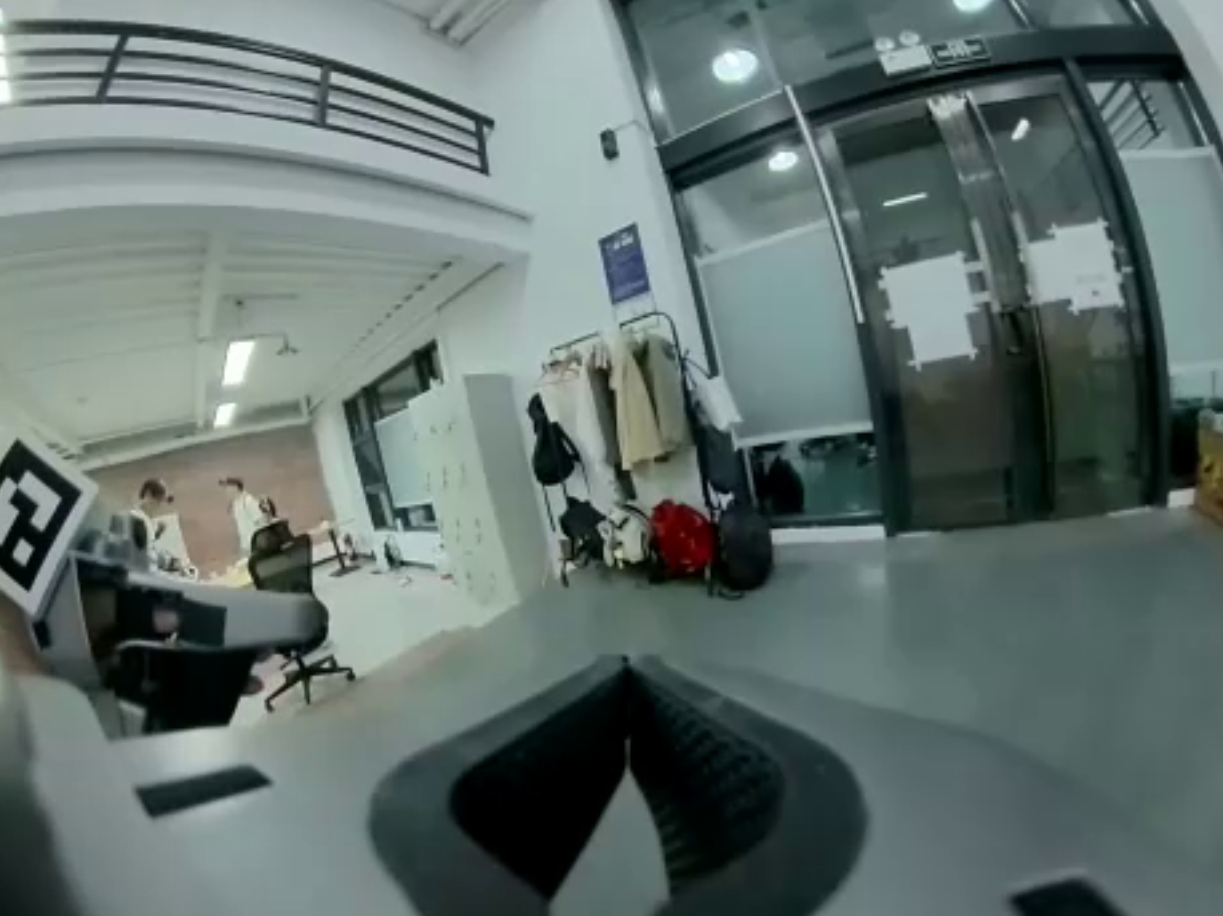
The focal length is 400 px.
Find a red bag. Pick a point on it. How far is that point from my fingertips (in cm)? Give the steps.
Where the fingertips would meet: at (601, 643), depth ~ 10.7 cm
Red bag: at (679, 530), depth ~ 212.3 cm
Ahead = object depth - fingertip depth = 212.3 - 10.7 = 201.6 cm
Right of the fingertips ~ 29.2 cm
Down from the fingertips ~ 35.4 cm
Straight-line distance = sqrt(ahead**2 + right**2 + down**2) = sqrt(201.6**2 + 29.2**2 + 35.4**2) = 206.8 cm
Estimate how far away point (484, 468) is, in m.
2.857
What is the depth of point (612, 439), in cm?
225.0
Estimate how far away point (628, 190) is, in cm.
228.2
